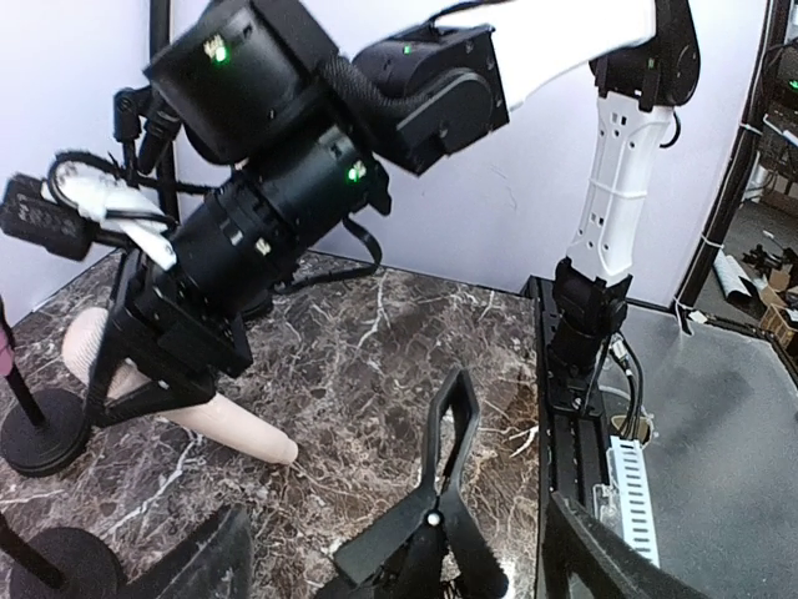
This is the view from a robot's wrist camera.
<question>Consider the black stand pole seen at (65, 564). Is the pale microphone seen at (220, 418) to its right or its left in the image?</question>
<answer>right</answer>
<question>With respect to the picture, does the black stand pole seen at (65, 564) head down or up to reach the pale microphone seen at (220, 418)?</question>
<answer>up</answer>
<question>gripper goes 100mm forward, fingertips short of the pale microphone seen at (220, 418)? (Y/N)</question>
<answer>Y</answer>
